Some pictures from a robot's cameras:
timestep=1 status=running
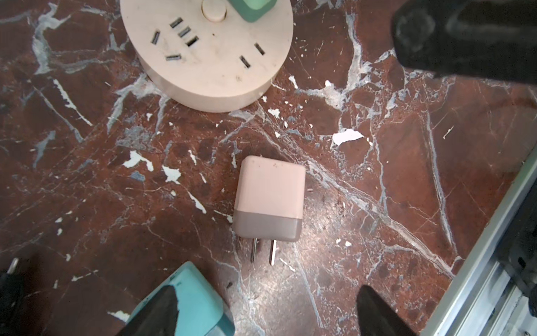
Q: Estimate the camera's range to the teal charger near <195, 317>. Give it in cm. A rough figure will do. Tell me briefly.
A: The teal charger near <195, 317> sits about 13 centimetres away.
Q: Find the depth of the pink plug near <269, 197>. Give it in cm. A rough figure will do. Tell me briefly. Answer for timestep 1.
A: Around 14 centimetres.
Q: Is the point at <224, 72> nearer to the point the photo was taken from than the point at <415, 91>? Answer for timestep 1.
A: yes
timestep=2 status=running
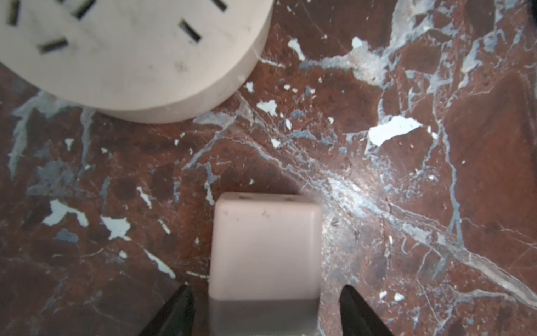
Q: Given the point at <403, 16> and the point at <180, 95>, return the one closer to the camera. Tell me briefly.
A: The point at <180, 95> is the nearer one.
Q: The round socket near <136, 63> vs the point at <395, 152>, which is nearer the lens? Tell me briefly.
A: The round socket near <136, 63> is nearer the lens.
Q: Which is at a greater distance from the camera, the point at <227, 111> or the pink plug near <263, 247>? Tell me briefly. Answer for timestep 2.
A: That's the point at <227, 111>.
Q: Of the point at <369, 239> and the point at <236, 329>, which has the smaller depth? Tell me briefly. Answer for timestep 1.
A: The point at <236, 329> is nearer the lens.
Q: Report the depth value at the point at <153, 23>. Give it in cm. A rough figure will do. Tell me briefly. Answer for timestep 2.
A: 7 centimetres.
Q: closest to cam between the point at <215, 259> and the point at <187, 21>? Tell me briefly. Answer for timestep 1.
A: The point at <187, 21>, by the look of it.
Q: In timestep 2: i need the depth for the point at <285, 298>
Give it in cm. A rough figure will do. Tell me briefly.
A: Looks like 9 centimetres.
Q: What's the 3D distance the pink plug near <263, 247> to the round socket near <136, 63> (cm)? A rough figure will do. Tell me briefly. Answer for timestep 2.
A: Around 7 centimetres, point to point.
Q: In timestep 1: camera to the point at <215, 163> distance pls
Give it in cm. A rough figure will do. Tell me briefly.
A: It's 16 centimetres away.
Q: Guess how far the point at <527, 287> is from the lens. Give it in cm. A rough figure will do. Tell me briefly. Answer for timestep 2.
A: 13 centimetres.
